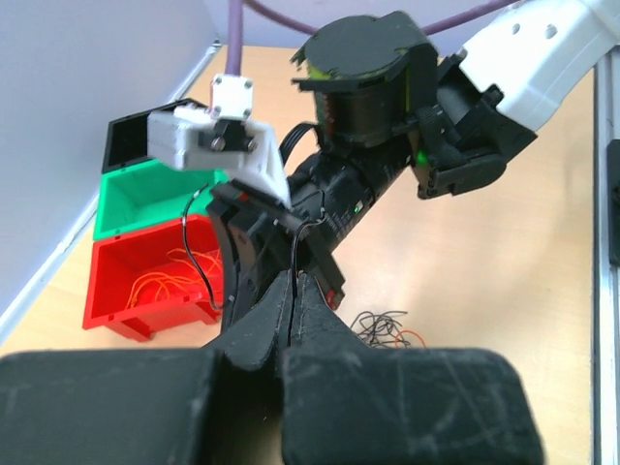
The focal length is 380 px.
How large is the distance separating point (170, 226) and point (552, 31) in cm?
42.2

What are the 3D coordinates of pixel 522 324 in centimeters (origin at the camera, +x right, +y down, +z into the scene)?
(23.4, 9.6, 42.0)

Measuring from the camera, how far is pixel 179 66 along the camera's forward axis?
76.6 centimetres

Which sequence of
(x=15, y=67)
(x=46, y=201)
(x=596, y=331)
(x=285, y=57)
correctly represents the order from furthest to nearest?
(x=285, y=57), (x=46, y=201), (x=15, y=67), (x=596, y=331)

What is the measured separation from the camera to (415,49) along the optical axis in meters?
0.199

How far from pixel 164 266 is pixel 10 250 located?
0.733 ft

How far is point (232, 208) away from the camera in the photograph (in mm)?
229

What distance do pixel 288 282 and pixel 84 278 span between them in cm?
53.5

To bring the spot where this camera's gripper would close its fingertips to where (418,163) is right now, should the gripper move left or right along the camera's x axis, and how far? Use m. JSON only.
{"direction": "right", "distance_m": 0.080}

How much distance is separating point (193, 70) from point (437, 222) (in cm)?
60.8

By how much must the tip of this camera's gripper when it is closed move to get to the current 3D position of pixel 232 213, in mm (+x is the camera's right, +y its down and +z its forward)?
(-43, -31, 80)

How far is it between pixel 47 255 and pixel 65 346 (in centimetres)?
17.1

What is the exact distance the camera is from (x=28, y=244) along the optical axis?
1.829 ft

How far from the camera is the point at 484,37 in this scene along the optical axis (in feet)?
0.801

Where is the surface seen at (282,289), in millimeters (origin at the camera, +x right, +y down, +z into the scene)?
(-10, 16, 122)

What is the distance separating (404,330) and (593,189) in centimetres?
32.1

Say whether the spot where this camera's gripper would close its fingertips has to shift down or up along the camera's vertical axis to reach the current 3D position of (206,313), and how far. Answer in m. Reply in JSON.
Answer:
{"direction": "down", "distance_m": 0.074}

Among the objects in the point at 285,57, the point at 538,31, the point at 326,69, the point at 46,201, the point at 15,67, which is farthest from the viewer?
the point at 285,57

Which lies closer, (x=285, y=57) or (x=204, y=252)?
(x=204, y=252)

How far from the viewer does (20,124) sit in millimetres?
513

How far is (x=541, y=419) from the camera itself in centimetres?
37.0

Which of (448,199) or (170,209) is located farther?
(170,209)

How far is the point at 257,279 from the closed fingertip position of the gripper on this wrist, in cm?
8.5

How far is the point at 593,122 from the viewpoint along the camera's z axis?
55.2 centimetres

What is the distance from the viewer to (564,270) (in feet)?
1.455

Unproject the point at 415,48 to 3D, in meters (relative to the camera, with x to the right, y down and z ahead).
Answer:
(0.054, -0.100, 0.199)

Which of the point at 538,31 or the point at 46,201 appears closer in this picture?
the point at 538,31
